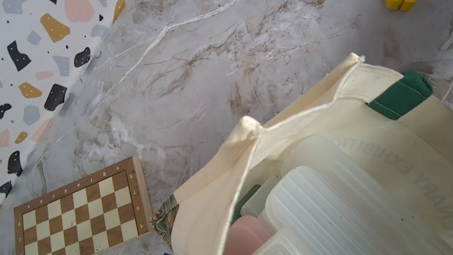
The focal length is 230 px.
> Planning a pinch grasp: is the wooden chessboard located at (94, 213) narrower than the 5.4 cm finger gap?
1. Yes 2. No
2
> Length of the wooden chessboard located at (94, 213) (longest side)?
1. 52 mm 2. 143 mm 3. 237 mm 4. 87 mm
3
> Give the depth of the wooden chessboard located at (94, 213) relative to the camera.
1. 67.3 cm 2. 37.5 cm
2
